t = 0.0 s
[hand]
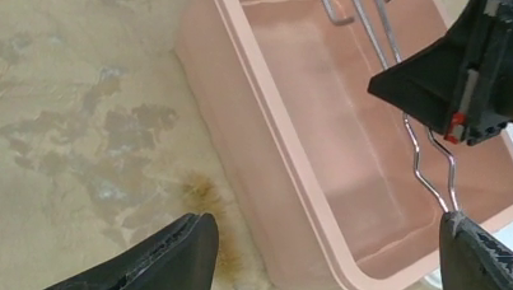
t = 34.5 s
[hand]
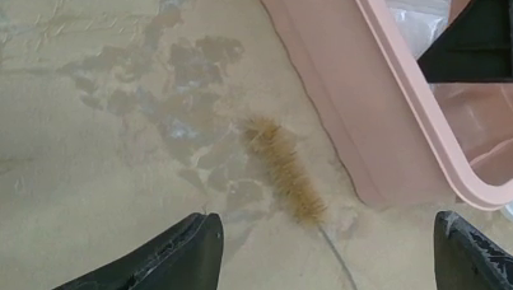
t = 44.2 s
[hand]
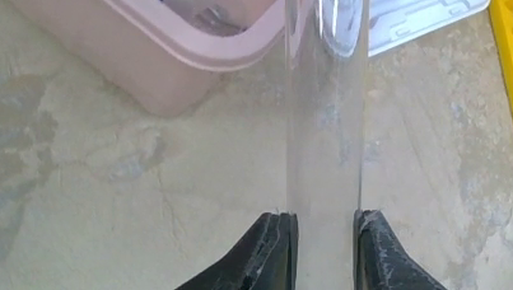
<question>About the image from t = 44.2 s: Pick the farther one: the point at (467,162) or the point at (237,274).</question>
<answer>the point at (467,162)</answer>
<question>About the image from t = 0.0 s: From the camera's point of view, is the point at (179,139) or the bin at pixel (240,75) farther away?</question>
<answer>the point at (179,139)</answer>
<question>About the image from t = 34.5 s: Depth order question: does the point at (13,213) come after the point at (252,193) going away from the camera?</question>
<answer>no</answer>
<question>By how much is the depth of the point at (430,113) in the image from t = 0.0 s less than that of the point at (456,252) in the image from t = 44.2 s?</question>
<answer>65 millimetres</answer>
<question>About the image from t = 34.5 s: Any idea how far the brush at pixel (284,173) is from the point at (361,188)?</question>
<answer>61 millimetres</answer>
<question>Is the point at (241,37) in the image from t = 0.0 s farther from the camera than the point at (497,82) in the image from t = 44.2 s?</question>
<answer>no</answer>
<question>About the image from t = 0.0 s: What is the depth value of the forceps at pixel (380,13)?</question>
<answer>512 millimetres</answer>
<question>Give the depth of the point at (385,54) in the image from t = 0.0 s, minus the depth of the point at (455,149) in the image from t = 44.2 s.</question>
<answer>70 millimetres</answer>
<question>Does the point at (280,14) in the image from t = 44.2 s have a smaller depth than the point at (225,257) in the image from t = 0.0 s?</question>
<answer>yes</answer>
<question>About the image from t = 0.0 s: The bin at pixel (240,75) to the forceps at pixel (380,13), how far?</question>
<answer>199 millimetres</answer>
